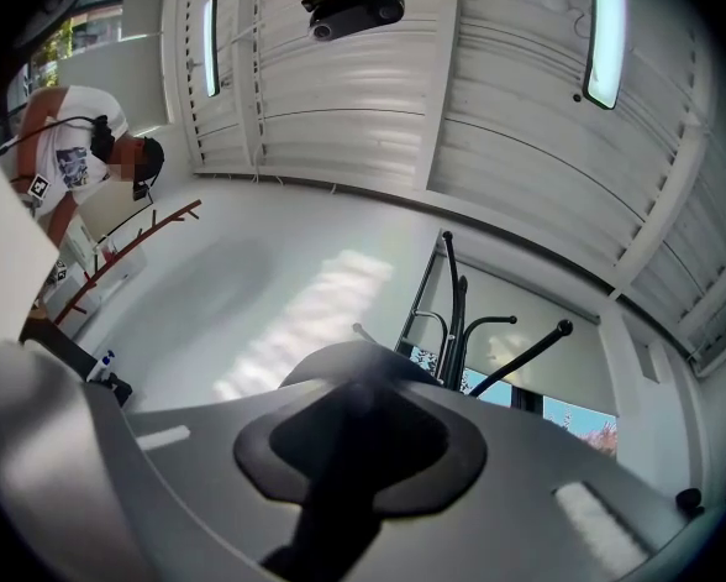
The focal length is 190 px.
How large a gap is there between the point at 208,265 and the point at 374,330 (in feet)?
2.934

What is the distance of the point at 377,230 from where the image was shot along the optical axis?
42.28 inches

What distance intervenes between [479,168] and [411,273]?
0.964 m

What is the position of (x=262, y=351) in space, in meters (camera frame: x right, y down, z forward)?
(-0.324, 0.196, 0.545)

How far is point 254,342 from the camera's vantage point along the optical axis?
0.562 metres

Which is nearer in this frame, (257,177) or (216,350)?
(216,350)

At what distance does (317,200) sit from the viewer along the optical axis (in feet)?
4.377

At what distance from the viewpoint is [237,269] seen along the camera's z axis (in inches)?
30.86

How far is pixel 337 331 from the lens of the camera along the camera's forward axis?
61.7 centimetres

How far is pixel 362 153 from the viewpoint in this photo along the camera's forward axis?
1302 mm

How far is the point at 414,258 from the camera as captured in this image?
0.911 m

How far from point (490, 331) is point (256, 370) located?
1039 millimetres

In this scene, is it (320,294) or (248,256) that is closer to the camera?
(320,294)

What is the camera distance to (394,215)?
1.231 metres

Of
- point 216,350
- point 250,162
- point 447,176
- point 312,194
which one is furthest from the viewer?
point 250,162

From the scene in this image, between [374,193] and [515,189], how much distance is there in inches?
41.40

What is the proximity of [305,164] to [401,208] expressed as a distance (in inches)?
42.28

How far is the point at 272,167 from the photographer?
158.1 centimetres

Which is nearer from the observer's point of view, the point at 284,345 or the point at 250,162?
the point at 284,345

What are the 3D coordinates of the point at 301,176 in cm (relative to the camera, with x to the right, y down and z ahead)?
(-56.7, -106.1, 151.7)

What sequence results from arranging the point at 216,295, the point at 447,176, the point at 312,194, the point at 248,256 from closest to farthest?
the point at 216,295
the point at 248,256
the point at 447,176
the point at 312,194

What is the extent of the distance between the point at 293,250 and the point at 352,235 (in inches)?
13.17

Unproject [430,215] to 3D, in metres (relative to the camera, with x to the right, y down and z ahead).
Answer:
(0.501, -0.561, 1.285)
